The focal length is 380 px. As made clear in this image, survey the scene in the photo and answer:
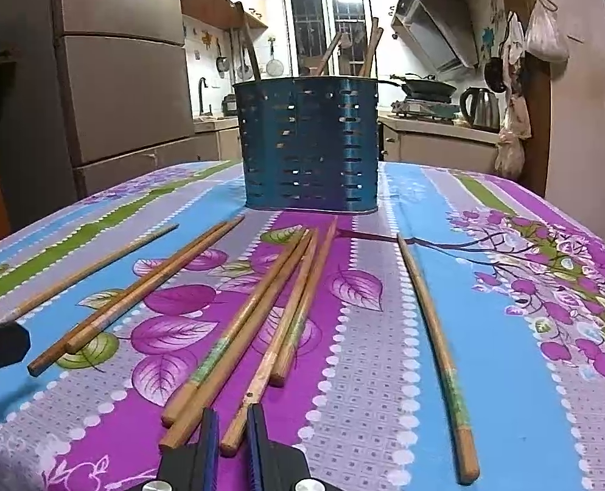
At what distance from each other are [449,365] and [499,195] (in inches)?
18.76

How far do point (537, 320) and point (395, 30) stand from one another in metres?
3.468

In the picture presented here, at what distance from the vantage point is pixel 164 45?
104.8 centimetres

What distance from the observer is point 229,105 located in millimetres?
3040

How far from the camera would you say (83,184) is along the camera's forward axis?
2.616 ft

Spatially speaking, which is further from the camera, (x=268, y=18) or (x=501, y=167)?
(x=268, y=18)

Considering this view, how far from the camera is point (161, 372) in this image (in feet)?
0.499

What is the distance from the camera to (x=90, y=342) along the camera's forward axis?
0.172 m

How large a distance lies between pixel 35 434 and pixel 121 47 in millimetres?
1050

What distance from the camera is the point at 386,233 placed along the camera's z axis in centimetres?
33.1

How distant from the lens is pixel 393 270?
0.256 meters

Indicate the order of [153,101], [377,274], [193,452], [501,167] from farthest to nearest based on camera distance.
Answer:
[501,167] → [153,101] → [377,274] → [193,452]

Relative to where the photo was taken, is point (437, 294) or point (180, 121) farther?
point (180, 121)

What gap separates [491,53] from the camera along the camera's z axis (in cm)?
160.8

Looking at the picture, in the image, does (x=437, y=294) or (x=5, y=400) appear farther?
(x=437, y=294)

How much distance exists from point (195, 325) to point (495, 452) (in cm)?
15.6

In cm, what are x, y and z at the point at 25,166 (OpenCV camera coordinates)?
(-74.1, -26.3, 82.3)

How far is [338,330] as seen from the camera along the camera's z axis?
18.6 cm

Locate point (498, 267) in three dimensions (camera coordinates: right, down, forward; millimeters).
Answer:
(153, 10, 263)

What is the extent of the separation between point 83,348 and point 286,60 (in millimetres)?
3566

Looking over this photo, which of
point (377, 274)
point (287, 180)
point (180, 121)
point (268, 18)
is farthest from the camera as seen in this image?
point (268, 18)

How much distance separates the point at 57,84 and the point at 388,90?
9.787 feet

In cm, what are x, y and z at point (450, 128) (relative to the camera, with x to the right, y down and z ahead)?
(64.8, -52.4, 148.7)
